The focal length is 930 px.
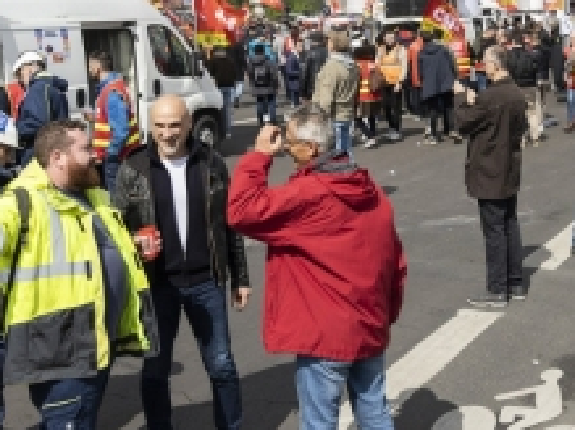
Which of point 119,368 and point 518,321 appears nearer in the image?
point 119,368

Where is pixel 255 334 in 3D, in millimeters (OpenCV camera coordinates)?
(-193, 791, 6499)

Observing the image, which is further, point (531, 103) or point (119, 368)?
point (531, 103)

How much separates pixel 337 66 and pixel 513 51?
13.9 feet

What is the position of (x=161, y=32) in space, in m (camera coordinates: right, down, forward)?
(-1.68, -2.48, 12.68)

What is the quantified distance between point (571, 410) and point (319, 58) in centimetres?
1271

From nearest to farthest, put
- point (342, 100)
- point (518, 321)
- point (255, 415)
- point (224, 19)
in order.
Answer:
point (255, 415)
point (518, 321)
point (342, 100)
point (224, 19)

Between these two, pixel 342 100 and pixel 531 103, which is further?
pixel 531 103

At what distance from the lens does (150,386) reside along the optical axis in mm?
4435

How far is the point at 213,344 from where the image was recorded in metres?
4.31

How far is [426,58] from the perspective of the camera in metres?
14.2

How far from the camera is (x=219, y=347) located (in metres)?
4.32

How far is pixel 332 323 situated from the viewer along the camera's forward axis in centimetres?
351

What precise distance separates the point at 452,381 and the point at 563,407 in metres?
0.68

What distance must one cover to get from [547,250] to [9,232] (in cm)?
578

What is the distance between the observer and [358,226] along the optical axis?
11.5ft

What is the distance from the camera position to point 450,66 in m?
14.1

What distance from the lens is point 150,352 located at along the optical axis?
397 cm

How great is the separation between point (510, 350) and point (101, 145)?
14.0ft

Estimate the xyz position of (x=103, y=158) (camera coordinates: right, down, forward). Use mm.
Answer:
(-1632, -531, 8676)

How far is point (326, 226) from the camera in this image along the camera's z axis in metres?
3.49

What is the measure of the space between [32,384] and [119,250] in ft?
1.81

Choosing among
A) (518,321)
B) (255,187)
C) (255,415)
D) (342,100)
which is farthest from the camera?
(342,100)
